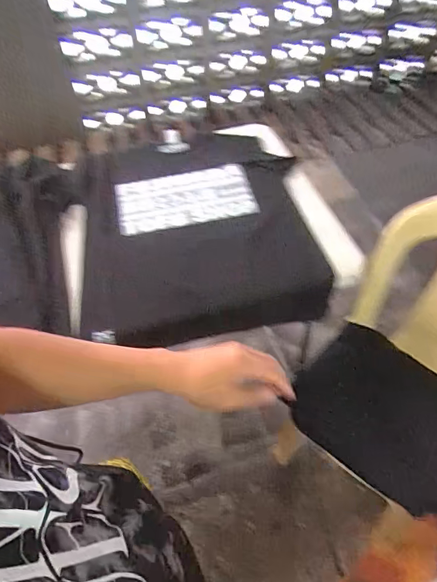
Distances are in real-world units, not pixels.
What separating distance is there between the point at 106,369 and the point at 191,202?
661 millimetres

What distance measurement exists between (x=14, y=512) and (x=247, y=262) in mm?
730

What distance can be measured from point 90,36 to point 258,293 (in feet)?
7.024

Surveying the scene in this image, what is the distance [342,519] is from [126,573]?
114.7 cm

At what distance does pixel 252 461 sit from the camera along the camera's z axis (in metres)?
1.380

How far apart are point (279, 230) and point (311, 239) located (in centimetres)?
7.8

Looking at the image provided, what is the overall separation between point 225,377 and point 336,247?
53.4 cm

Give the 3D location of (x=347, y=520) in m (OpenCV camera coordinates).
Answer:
(0.388, 0.692, 1.244)

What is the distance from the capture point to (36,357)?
43.1 centimetres

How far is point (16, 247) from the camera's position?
3.108 feet

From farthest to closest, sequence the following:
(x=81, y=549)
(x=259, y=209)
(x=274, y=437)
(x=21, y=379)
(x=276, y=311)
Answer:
(x=274, y=437) → (x=259, y=209) → (x=276, y=311) → (x=21, y=379) → (x=81, y=549)

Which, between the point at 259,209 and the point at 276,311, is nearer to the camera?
the point at 276,311

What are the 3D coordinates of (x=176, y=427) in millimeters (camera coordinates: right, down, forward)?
(-151, 488, 1471)

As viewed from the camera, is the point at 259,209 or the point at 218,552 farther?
the point at 218,552

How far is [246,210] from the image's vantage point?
1017 millimetres

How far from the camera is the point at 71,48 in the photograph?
2.407 meters

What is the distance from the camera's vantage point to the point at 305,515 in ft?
4.160

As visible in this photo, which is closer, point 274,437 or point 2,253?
point 2,253

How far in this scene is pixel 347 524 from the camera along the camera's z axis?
1.239 metres

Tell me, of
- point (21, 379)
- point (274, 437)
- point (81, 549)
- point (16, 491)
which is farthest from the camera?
point (274, 437)

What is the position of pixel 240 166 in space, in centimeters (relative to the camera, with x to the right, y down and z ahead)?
(5.9, -32.7, 108.1)

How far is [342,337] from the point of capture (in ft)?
3.821

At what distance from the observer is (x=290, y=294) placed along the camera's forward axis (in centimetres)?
87.9
